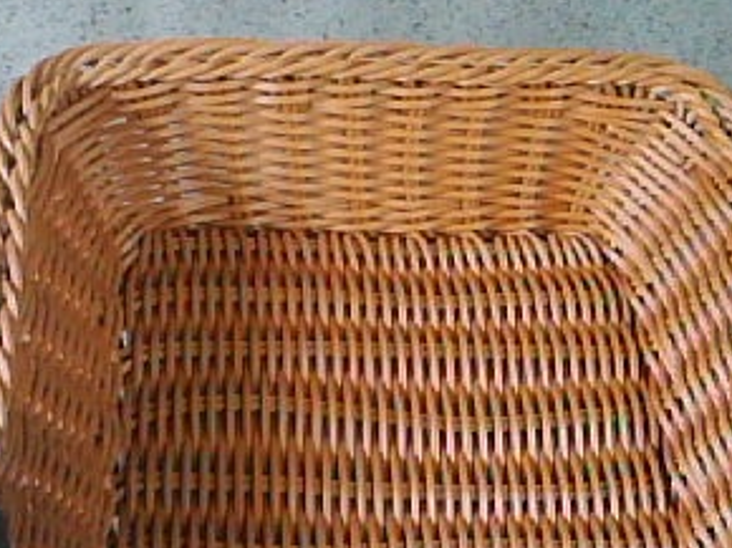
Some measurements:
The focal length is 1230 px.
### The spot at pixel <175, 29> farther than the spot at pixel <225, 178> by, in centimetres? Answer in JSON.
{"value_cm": 7.7}

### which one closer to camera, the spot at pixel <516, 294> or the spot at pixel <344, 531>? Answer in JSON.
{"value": "spot at pixel <344, 531>"}

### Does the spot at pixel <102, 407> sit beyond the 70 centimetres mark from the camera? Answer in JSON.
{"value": false}

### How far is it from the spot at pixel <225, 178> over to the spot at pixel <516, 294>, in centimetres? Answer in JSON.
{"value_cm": 10.7}

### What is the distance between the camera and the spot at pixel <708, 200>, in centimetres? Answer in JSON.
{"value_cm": 40.4}

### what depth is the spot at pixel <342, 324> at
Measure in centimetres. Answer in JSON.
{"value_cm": 40.7}

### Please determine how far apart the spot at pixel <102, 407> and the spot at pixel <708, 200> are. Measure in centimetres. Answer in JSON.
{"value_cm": 20.4}

